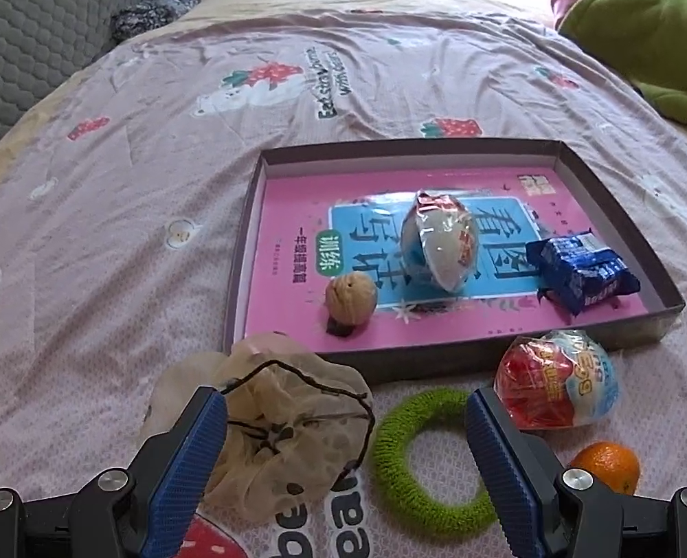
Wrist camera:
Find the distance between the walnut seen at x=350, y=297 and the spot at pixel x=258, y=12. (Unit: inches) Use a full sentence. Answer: The real-world distance between the walnut seen at x=350, y=297 and the spot at pixel x=258, y=12 is approximately 40.7 inches.
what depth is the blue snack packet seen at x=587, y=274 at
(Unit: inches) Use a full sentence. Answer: The distance from the camera to the blue snack packet seen at x=587, y=274 is 9.7 inches.
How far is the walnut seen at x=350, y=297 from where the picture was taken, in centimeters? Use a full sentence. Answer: Measured from the camera, the walnut seen at x=350, y=297 is 25.0 centimeters away.
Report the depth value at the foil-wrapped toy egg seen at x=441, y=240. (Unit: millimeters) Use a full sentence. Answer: Measured from the camera, the foil-wrapped toy egg seen at x=441, y=240 is 253 millimeters away.
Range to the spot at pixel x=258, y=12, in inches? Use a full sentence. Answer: The distance from the camera to the spot at pixel x=258, y=12 is 37.5 inches.
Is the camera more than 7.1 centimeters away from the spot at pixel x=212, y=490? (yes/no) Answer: Yes
